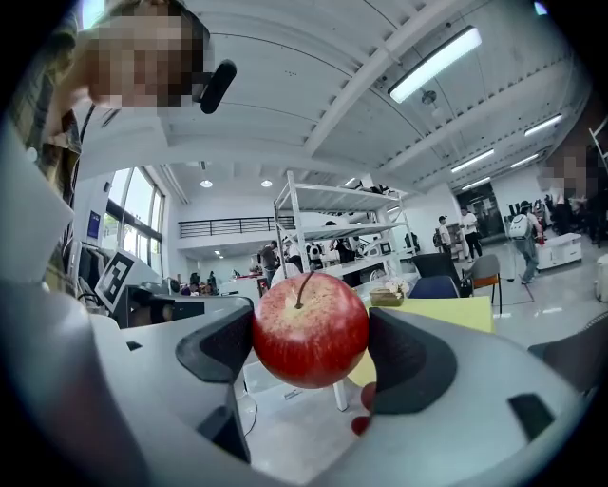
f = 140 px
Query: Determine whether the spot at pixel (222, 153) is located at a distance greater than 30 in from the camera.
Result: Yes.
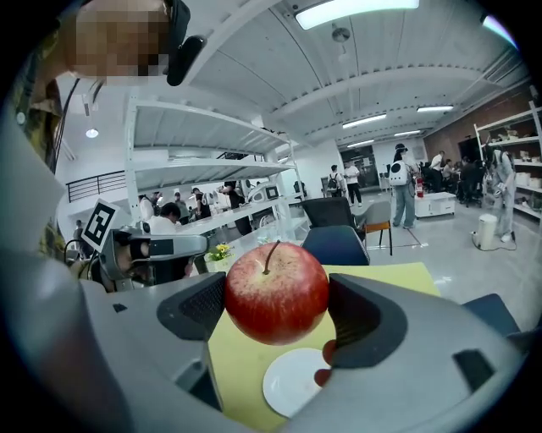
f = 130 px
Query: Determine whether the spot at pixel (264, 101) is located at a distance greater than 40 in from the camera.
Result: Yes.
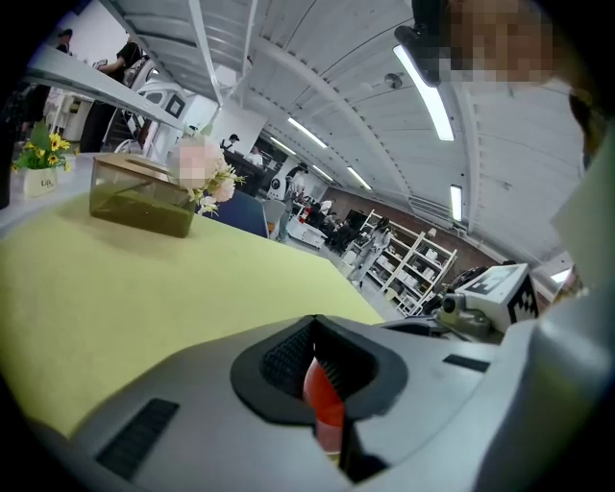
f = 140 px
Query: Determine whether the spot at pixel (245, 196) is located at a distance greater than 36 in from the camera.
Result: No.
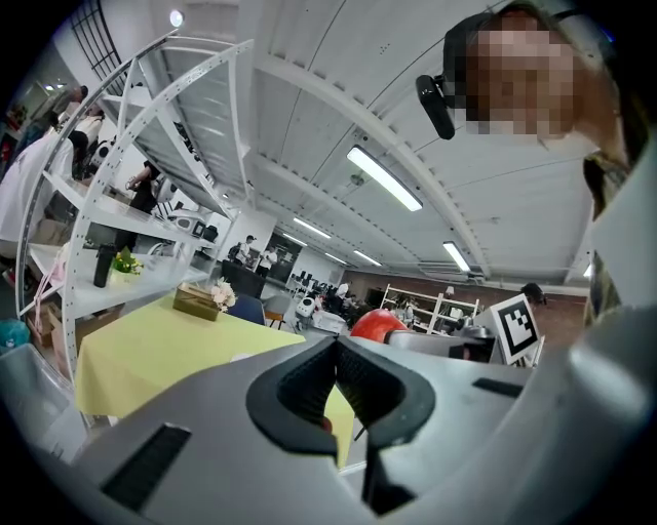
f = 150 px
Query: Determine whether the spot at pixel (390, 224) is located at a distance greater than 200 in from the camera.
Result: No.
